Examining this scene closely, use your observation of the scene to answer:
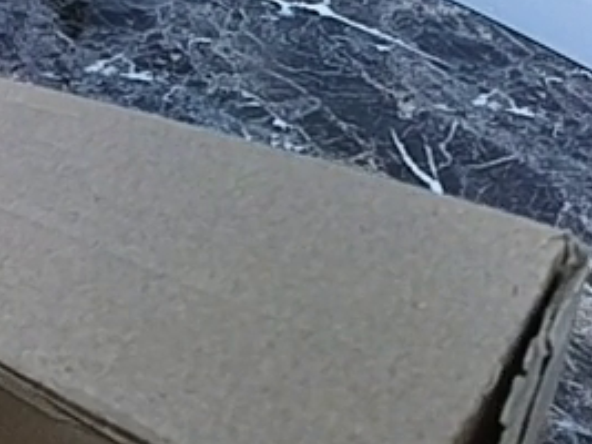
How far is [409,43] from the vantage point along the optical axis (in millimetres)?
522

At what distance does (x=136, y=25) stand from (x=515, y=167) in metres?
0.27

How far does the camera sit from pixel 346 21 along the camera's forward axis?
53.2 centimetres

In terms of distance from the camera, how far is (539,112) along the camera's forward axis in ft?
1.62

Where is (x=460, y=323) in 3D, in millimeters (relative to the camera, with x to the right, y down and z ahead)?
(19, 12, 86)

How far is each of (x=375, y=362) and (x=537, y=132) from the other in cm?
43.0

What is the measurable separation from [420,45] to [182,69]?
0.17 meters

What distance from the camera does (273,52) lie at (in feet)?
1.63

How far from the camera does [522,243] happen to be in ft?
0.32

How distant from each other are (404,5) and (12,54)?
28.6cm

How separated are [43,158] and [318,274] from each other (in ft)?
0.17

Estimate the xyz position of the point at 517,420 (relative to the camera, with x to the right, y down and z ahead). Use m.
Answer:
(0.025, 0.022, 0.080)

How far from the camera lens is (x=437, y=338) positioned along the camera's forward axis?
8.5 cm

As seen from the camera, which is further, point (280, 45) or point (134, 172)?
point (280, 45)

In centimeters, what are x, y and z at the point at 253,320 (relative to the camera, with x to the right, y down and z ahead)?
(-0.5, 1.1, 8.8)

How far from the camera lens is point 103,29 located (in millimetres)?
493

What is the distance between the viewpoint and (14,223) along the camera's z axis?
105 millimetres

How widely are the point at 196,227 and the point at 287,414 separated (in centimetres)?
3.3

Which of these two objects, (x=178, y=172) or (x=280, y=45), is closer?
(x=178, y=172)

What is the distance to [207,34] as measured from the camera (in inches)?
19.69
